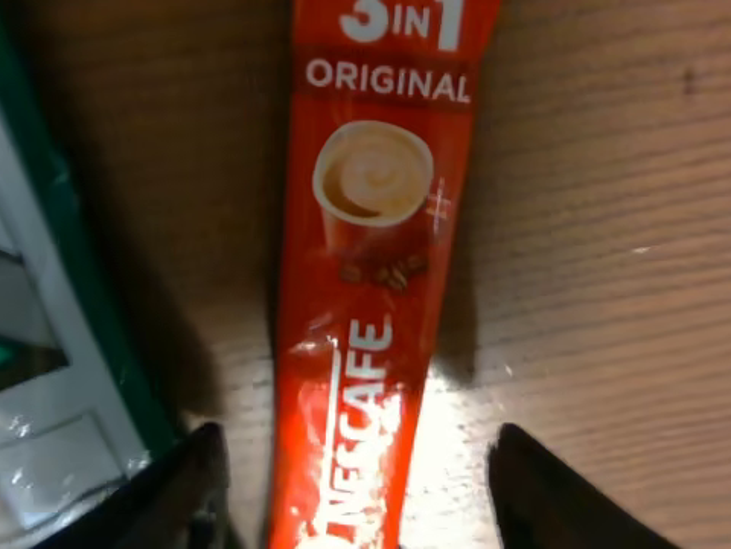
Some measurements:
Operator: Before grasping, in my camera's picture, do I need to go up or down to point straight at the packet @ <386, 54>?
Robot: up
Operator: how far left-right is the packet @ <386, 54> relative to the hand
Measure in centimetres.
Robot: right: 0.5 cm
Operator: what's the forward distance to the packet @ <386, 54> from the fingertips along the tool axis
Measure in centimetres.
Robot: roughly 0.7 cm
